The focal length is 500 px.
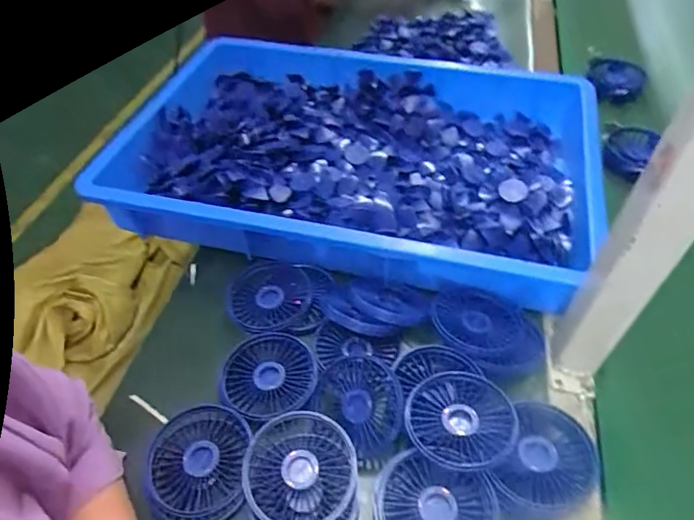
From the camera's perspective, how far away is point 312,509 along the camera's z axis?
0.39m

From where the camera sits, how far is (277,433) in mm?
419

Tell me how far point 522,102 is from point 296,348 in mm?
458

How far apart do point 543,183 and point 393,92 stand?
26.3 cm

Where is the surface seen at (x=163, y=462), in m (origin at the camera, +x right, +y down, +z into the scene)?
(-0.153, 0.169, 0.416)

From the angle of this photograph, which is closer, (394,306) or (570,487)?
(570,487)

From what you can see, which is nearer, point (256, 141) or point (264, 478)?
point (264, 478)

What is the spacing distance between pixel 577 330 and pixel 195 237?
40.7 centimetres

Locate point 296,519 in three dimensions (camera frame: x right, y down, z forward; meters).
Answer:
(-0.039, 0.201, 0.389)

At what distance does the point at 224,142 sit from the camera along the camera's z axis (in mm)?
632

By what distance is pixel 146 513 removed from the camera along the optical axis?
0.39 meters

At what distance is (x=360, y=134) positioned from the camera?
0.69 metres

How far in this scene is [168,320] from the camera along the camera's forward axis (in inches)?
24.03

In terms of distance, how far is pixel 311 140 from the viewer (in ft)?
2.14

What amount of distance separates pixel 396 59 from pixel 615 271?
0.48m

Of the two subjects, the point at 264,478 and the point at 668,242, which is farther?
the point at 264,478

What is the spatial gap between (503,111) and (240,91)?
14.31 inches

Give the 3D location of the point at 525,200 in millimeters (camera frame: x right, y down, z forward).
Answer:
(197, -66, 551)

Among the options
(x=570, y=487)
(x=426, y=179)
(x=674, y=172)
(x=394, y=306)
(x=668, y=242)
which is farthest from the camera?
(x=426, y=179)

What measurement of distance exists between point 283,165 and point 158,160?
0.16 meters

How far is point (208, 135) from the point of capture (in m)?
0.67

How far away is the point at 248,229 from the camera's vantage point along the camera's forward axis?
518 mm

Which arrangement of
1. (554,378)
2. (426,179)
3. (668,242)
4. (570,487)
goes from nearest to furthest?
1. (668,242)
2. (570,487)
3. (554,378)
4. (426,179)
